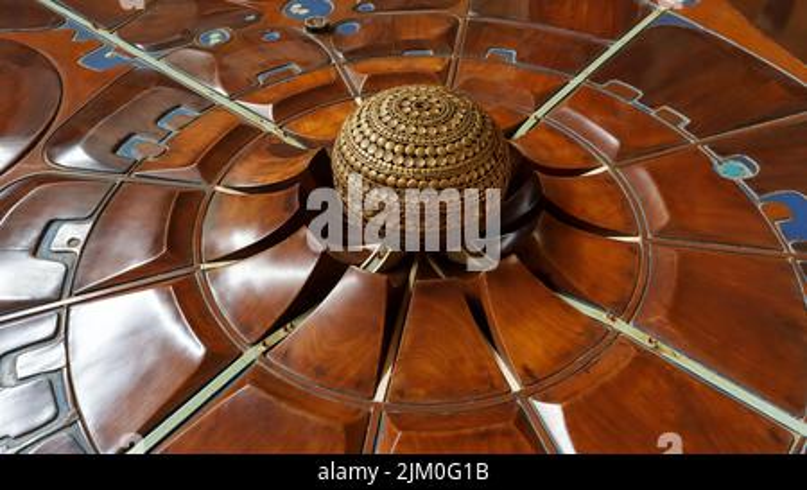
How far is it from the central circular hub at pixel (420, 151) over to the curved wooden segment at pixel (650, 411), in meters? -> 0.552 meters
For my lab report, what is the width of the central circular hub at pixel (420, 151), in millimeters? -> 285 millimeters
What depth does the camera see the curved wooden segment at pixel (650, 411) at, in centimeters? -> 168.7 centimeters
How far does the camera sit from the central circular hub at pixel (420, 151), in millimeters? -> 1755 millimeters
